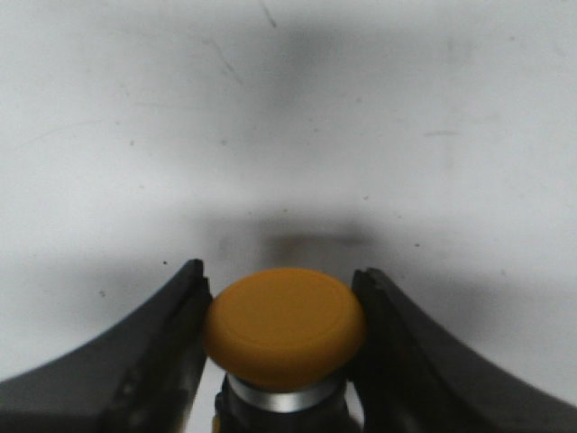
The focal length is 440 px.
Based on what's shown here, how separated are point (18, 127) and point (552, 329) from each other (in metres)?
0.18

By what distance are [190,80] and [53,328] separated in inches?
3.58

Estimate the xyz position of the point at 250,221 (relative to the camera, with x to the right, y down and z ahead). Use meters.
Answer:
(-0.012, 0.008, 0.139)

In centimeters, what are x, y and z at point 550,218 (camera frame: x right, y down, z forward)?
(8.4, 0.7, 14.3)

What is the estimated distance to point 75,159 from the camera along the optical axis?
133 mm

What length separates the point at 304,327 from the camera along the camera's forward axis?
0.323 ft

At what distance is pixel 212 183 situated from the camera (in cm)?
13.6

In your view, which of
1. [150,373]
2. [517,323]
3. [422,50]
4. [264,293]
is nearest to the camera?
[150,373]

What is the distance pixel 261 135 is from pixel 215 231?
33 millimetres

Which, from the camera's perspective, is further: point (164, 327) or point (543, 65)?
point (543, 65)

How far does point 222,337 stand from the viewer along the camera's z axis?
0.321 feet

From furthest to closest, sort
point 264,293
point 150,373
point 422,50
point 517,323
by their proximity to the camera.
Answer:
point 517,323 → point 422,50 → point 264,293 → point 150,373

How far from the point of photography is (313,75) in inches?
5.13

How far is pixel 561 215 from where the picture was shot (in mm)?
143

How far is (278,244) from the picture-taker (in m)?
0.14

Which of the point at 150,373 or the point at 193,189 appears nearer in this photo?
the point at 150,373

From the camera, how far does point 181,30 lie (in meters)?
0.13

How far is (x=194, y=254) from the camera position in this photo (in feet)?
0.46

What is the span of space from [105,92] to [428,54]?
0.10 m

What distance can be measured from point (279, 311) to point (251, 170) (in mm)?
49

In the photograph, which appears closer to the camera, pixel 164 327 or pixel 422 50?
pixel 164 327

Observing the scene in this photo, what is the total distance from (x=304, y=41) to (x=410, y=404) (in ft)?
0.32

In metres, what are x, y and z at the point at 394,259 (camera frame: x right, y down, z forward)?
(0.034, 0.020, 0.144)
